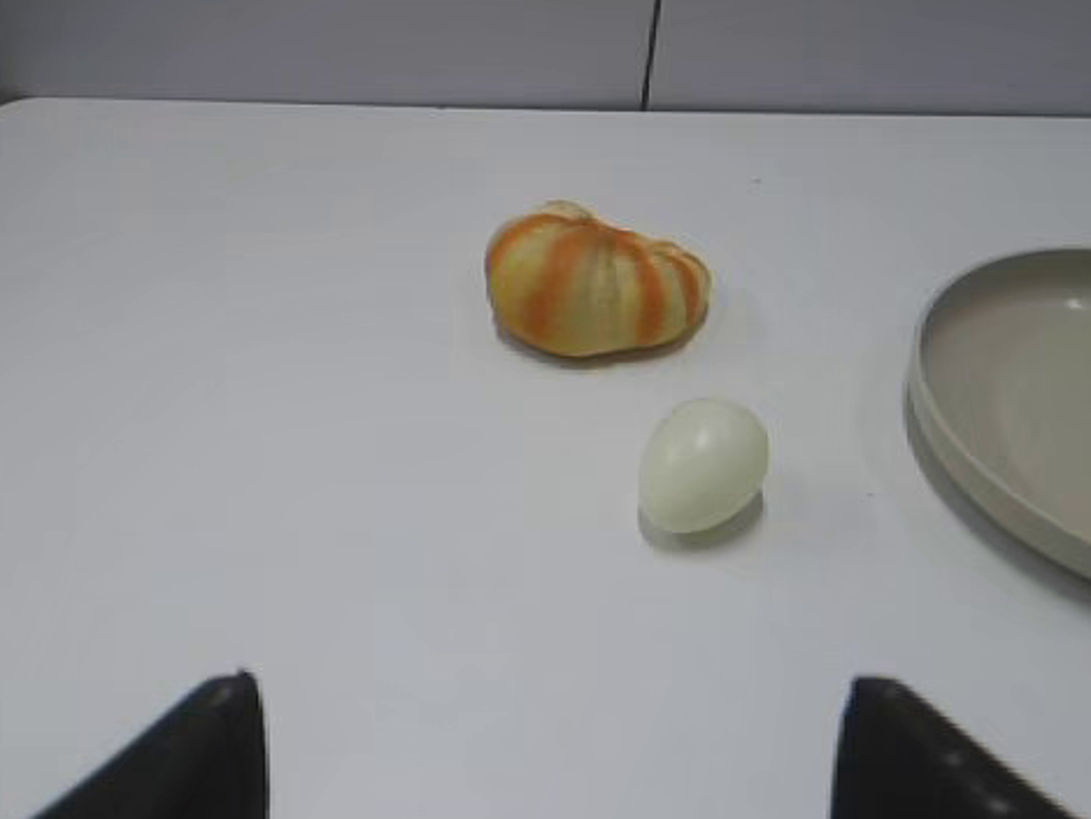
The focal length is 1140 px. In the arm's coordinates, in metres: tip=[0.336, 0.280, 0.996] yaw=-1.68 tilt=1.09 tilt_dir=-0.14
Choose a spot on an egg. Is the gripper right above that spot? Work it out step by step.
Egg: pixel (701, 461)
Spot straight below the gripper: below the picture
Error right in the picture ≈ 0.076 m
Error up in the picture ≈ 0.237 m
Picture right, in the arm's axes = (cos(yaw), sin(yaw)) = (cos(-1.68), sin(-1.68)) = (-0.109, -0.994)
Picture up, in the arm's axes = (-sin(yaw), cos(yaw)) = (0.994, -0.109)
Move = error right × picture right + error up × picture up = 0.076 × (-0.109, -0.994) + 0.237 × (0.994, -0.109) = (0.227, -0.101) m
Goal = tip + move = (0.336, 0.280) + (0.227, -0.101) = (0.563, 0.179) m
Length of the move = √(0.227² + (-0.101)²) = 0.248 m
Lined up (within 0.02 m)? 0.248 ≥ 0.02, so no
